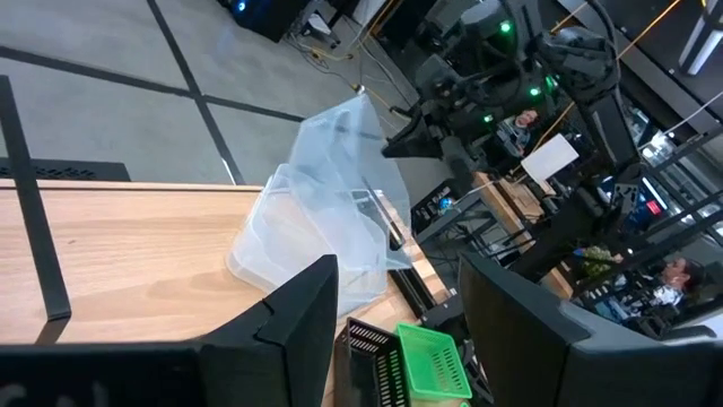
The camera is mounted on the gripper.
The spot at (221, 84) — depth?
2.398 meters
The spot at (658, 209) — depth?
2.896 meters
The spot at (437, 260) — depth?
2.661 meters
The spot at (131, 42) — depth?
2.038 meters
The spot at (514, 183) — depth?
2.457 meters
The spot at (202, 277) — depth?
0.437 meters
